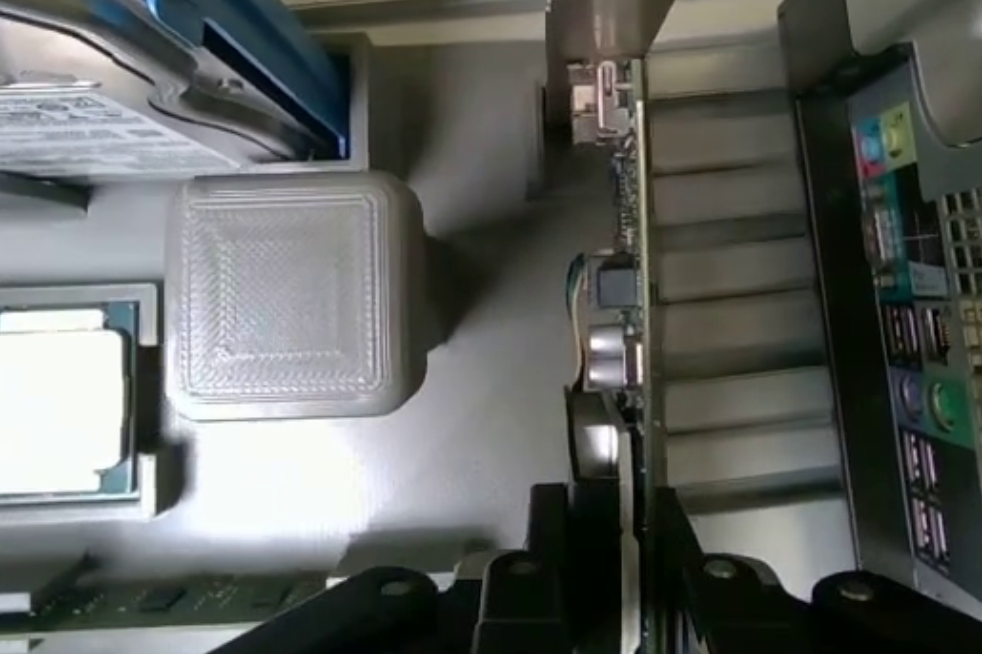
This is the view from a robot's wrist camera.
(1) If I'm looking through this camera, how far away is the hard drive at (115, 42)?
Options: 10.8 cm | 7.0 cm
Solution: 10.8 cm
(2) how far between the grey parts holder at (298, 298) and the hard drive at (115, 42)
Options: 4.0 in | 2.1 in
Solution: 2.1 in
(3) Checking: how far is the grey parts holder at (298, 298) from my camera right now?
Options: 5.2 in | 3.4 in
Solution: 3.4 in
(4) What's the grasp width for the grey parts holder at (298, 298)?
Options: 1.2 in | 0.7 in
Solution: 1.2 in
